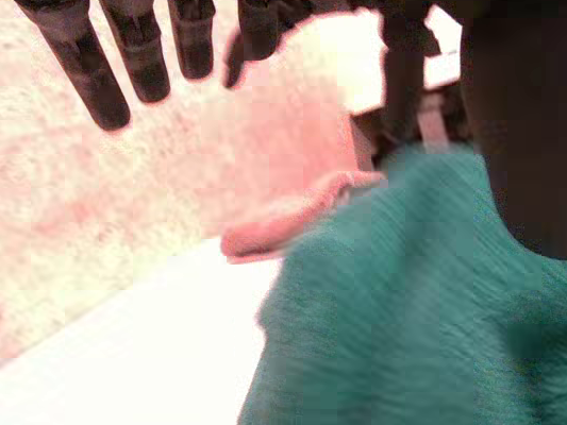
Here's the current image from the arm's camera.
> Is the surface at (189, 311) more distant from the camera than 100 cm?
no
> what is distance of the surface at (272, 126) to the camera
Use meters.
1.229 m
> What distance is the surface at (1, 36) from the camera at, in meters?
0.638 m
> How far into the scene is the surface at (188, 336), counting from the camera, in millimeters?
430 mm
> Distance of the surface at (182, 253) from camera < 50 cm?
no
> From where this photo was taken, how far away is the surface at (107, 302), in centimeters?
70.3 cm
